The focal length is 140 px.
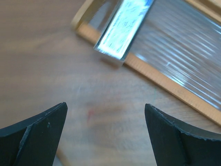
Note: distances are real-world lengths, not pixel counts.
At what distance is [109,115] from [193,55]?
202 mm

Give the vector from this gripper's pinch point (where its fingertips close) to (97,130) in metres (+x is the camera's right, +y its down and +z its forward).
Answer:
(-0.019, 0.060, 0.095)

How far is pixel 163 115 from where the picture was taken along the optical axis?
10.4 centimetres

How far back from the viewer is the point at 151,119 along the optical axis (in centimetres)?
12.4

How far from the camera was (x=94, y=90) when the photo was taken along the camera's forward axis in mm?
250

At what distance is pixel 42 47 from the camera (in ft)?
0.825

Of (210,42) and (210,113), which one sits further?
(210,42)

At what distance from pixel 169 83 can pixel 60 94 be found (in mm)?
194

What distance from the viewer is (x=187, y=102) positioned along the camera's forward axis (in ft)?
0.770

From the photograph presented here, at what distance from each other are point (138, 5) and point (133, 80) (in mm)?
124

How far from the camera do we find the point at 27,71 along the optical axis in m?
0.246

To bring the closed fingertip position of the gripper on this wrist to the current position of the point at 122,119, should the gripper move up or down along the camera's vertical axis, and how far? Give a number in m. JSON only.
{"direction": "down", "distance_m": 0.041}

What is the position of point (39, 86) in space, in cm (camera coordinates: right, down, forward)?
(-13.4, 0.5, 24.5)

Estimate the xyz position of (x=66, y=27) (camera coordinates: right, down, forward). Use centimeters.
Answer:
(-9.0, -10.9, 25.7)

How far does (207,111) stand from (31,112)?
0.313 meters

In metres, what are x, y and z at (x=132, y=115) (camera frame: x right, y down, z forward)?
(0.036, 0.059, 0.249)

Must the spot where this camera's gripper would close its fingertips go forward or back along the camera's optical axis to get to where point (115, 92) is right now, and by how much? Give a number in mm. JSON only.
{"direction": "forward", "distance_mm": 103}

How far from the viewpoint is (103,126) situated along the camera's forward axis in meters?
0.245

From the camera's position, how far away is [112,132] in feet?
0.802

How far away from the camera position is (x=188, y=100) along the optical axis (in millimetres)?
233

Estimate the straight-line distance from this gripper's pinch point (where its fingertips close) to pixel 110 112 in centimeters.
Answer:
10.3

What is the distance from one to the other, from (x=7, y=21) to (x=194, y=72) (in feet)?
1.222

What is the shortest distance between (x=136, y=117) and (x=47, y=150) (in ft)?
0.573
